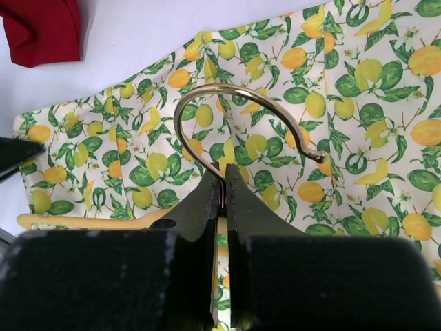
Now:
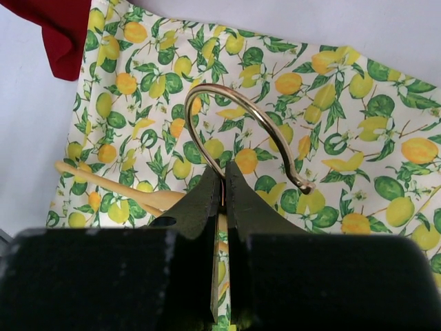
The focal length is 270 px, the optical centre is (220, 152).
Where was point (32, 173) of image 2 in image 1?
hidden
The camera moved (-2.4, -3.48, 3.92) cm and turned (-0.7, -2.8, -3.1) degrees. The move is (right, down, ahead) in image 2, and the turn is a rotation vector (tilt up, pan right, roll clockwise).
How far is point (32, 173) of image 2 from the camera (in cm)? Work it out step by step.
Same point in image 1: hidden, so can't triangulate
Depth by eye ≈ 35.0 cm
